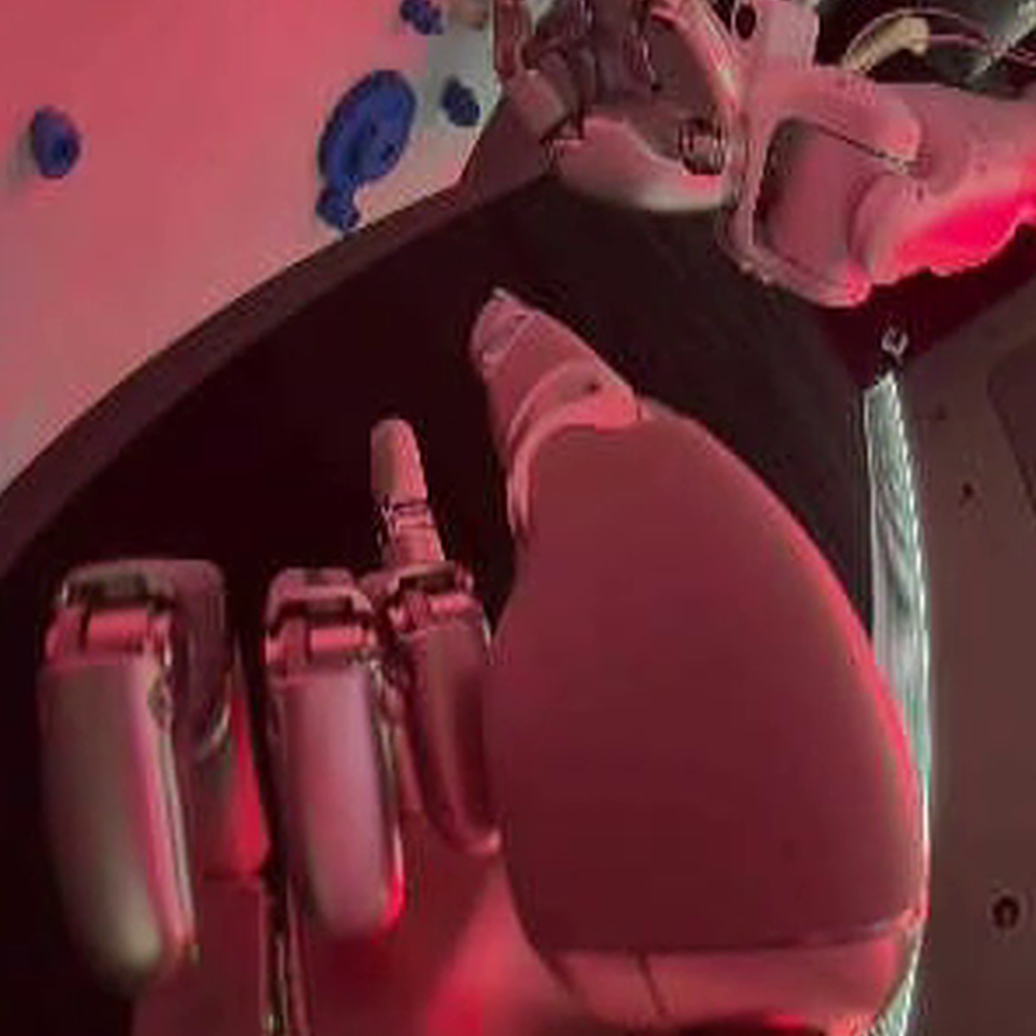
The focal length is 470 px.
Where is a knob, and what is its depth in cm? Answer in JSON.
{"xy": [365, 138], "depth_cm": 20.7}
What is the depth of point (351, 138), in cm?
20.1
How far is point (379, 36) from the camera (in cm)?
17.3
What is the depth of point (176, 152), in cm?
13.0
